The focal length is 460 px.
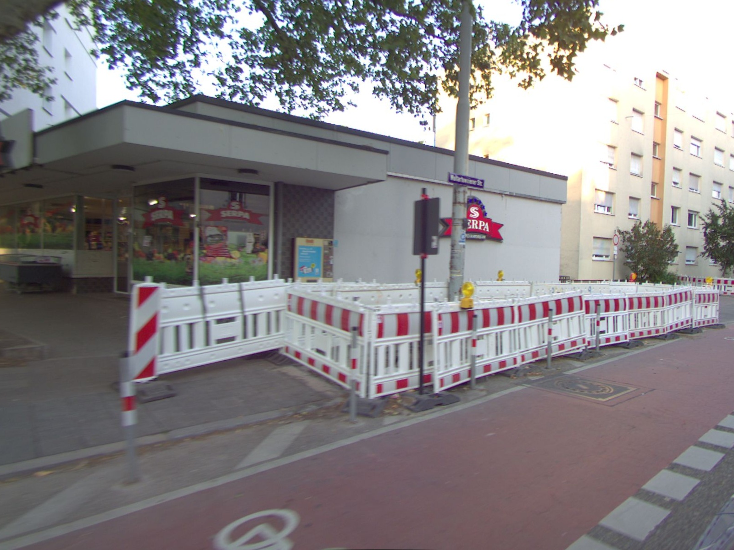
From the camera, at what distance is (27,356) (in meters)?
6.18

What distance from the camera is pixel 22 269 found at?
11537mm

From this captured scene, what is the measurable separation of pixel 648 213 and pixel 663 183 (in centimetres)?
354

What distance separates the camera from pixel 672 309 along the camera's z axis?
36.0ft

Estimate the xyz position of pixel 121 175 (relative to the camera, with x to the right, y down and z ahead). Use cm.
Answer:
(-527, -206, 995)

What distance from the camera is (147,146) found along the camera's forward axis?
7025 mm

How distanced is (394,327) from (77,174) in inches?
336

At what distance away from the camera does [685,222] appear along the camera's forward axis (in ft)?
110

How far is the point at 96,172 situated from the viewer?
9.63 meters

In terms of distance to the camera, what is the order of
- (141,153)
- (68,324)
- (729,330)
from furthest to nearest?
1. (729,330)
2. (68,324)
3. (141,153)

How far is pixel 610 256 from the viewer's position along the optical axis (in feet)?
89.8

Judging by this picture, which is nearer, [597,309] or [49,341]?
[49,341]

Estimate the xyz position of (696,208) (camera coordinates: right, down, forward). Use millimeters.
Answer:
(25909, -5045, 34951)

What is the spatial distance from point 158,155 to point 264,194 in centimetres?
283

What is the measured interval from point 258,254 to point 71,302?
4269mm

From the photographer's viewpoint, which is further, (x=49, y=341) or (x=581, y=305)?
(x=581, y=305)

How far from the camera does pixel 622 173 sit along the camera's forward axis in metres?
27.8

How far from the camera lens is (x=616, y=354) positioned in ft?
26.8

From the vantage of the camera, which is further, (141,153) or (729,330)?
(729,330)

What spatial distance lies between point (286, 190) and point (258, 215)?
33.5 inches

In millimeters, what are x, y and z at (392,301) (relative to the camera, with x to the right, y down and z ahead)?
(457, 462, 8252)

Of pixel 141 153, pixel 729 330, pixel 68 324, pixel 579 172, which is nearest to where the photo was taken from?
pixel 141 153

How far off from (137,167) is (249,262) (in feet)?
8.86
